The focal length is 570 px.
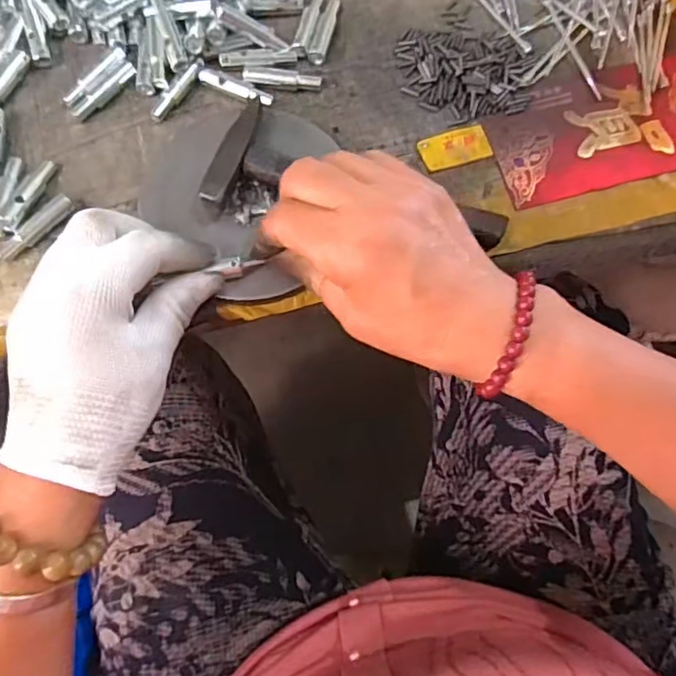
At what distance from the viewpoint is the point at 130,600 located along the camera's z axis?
0.41 metres

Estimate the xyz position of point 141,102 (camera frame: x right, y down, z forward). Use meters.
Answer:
(-0.128, -0.155, 0.371)

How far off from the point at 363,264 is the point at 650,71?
27.7cm

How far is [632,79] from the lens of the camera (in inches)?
14.95

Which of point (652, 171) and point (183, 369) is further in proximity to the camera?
point (183, 369)

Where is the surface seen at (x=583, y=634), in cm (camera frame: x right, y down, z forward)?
(16.9, 20.2, 40.1)

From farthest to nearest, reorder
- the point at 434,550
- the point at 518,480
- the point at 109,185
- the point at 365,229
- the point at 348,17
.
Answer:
the point at 434,550, the point at 518,480, the point at 348,17, the point at 109,185, the point at 365,229

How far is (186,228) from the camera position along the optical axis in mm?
335

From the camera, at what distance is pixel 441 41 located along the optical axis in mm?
386

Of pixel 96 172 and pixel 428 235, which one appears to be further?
pixel 96 172

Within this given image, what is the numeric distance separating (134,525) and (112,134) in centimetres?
26.3

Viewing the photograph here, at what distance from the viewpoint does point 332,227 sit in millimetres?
260

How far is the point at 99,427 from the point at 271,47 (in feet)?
0.89

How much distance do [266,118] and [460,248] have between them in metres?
0.16

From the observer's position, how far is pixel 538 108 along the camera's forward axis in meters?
0.38

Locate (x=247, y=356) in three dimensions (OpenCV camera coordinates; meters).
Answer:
(-0.144, 0.027, 0.925)

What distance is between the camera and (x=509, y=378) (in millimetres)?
272

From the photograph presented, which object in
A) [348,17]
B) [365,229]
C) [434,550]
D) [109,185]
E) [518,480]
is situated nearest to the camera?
[365,229]

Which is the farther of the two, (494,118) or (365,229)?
(494,118)

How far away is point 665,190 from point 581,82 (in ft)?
0.30

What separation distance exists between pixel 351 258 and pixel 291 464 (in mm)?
732

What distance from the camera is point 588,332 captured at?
0.913 ft

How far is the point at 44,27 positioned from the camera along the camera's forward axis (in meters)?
0.37
